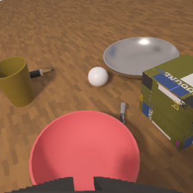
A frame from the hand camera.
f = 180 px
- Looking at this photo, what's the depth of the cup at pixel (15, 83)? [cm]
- Approx. 30.0 centimetres
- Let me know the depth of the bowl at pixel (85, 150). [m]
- Approx. 0.269 metres
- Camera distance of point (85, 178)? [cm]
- Approx. 24.0 centimetres
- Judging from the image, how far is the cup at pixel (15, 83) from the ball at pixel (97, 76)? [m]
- Approx. 0.154 metres
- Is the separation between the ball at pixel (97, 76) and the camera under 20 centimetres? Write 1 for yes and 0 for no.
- 0
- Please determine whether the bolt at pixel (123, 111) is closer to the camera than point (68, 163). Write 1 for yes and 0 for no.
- 0
